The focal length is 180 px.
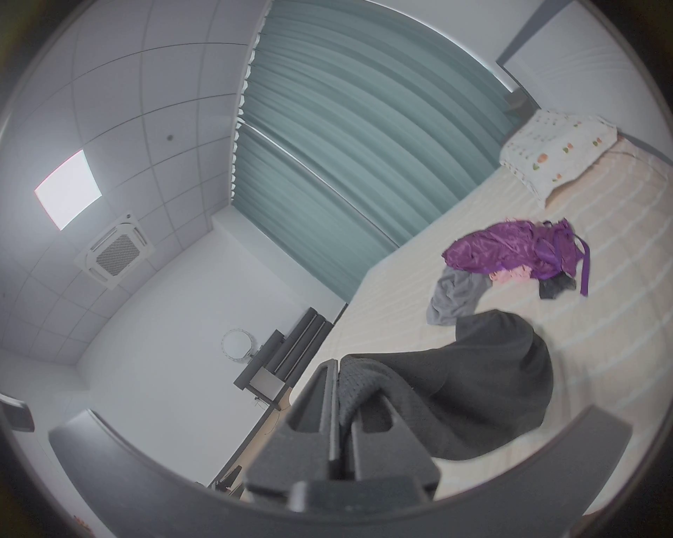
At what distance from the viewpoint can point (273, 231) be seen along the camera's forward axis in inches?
115.33

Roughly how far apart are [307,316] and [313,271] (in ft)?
2.457

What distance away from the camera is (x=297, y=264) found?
3119mm

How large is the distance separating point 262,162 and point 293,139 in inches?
25.22

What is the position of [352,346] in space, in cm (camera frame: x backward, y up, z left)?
(-97.1, -43.3, -9.0)

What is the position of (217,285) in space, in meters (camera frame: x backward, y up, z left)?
(-2.725, -0.281, 2.007)

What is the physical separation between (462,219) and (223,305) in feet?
10.607

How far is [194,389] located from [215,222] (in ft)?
9.097

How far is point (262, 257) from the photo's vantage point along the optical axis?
2.895 meters

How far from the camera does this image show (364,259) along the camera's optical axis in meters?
2.313

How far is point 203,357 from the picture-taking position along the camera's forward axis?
2.212 m

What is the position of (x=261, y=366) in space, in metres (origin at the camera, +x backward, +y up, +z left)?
(-2.279, -1.371, 1.054)

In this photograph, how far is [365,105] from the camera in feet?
3.797

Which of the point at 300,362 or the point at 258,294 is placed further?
the point at 258,294

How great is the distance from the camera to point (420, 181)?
1383mm

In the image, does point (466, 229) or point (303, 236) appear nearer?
point (466, 229)

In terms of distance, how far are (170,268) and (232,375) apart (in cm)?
207.7

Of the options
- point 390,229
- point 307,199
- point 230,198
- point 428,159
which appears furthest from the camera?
point 230,198

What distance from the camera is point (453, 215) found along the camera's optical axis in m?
1.019

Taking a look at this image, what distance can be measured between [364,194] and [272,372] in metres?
2.585

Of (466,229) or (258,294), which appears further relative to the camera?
(258,294)

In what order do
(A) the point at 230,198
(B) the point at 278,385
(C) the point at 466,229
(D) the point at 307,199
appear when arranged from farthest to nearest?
(A) the point at 230,198 → (B) the point at 278,385 → (D) the point at 307,199 → (C) the point at 466,229

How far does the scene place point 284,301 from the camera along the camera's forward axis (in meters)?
3.114
